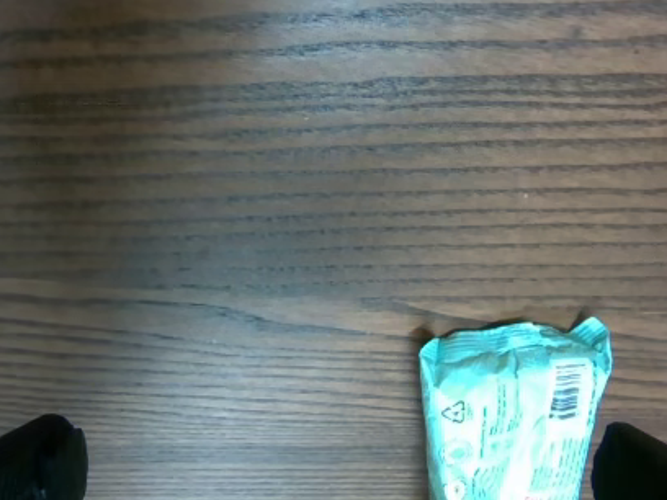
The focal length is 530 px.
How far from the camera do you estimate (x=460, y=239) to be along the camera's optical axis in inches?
7.64

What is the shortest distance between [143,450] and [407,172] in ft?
0.496

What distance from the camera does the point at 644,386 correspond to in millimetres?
243

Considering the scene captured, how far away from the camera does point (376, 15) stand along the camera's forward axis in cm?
15.7

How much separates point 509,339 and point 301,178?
0.339 feet

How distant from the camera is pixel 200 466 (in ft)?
0.722

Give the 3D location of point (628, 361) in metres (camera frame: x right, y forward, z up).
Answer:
(0.131, 0.234, -0.050)

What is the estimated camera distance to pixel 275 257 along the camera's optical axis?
0.185m

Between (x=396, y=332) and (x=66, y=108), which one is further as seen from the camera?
(x=396, y=332)

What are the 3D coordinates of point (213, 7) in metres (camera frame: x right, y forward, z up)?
(-0.034, 0.150, 0.068)

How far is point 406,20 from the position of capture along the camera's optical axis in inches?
6.28

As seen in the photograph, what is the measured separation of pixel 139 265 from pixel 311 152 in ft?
0.226

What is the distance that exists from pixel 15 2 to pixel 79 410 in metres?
0.140

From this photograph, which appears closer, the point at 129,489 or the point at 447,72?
the point at 447,72

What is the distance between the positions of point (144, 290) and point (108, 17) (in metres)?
0.086

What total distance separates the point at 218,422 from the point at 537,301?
0.448ft

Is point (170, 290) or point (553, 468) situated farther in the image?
point (553, 468)

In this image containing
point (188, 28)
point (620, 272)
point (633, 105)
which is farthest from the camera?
point (620, 272)

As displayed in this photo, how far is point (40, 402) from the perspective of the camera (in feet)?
0.639

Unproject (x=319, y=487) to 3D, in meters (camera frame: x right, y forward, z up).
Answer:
(-0.006, 0.236, -0.107)

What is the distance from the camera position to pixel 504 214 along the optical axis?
0.193m

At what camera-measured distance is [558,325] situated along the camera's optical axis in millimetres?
219

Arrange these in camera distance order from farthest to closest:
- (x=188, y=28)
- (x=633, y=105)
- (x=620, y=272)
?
(x=620, y=272)
(x=633, y=105)
(x=188, y=28)
